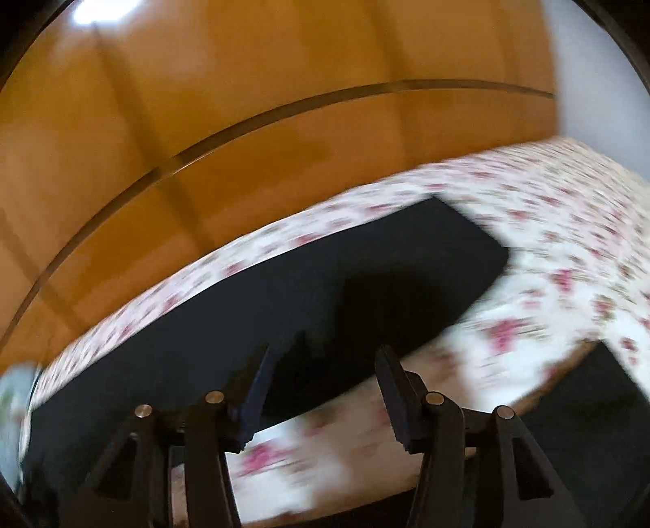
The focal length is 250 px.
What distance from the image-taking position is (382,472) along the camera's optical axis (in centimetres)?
10.8

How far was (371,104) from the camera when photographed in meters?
0.303

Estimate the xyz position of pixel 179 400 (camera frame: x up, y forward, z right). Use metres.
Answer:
(-0.102, 0.171, -0.123)

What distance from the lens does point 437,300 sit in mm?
177

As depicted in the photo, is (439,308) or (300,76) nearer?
(439,308)

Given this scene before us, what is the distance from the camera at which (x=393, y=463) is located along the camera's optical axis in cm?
11.1

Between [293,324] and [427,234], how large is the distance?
0.500ft

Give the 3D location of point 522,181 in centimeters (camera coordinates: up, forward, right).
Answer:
(15.1, 26.4, 30.0)

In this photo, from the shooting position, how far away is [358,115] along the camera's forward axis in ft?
1.020

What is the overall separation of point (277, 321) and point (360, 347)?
0.238 ft

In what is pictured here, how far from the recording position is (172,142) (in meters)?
0.254

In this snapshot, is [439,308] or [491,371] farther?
[439,308]

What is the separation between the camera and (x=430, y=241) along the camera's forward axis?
221 millimetres

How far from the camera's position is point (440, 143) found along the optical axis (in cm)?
36.9

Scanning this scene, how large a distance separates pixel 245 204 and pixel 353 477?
0.355m

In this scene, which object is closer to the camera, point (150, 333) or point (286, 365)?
point (286, 365)

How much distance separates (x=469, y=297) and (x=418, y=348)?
6.0 centimetres
